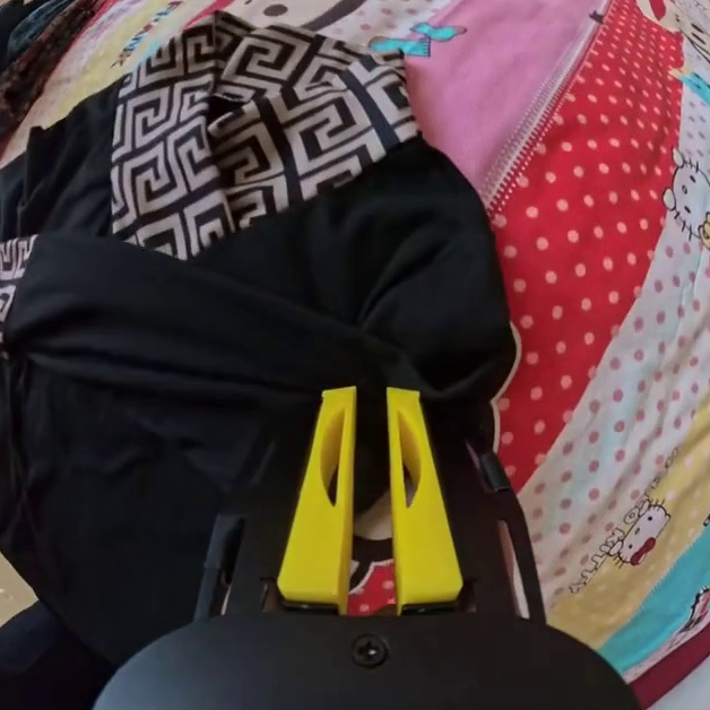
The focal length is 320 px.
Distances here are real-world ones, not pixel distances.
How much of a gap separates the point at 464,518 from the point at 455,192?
132 mm

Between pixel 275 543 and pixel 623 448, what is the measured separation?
7.12 inches

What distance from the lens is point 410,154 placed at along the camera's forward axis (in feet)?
0.438

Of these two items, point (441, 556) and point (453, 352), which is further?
point (453, 352)

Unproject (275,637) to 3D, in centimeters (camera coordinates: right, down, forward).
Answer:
(-1.5, 4.7, 3.9)

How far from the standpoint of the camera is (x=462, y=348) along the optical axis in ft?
0.407

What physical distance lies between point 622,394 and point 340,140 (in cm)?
19.2

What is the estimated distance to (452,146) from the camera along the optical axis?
5.42 inches

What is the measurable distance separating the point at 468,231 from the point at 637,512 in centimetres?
19.3

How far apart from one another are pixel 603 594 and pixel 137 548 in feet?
1.083

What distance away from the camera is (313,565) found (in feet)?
0.187

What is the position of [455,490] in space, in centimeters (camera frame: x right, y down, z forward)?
(2.6, 3.4, 7.4)

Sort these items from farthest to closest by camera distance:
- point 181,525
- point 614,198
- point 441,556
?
point 181,525, point 614,198, point 441,556

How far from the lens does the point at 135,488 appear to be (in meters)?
0.164

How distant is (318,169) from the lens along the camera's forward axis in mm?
144

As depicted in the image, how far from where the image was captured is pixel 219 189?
0.144 m

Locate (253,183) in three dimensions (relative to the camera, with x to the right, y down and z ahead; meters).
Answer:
(-0.052, -0.089, 0.150)

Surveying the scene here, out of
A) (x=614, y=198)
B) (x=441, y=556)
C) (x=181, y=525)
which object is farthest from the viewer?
(x=181, y=525)

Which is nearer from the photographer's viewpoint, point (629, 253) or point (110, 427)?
point (629, 253)

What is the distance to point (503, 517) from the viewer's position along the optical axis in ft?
0.217

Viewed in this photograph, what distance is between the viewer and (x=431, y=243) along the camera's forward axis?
13.2 centimetres

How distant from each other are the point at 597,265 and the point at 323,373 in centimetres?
14.7
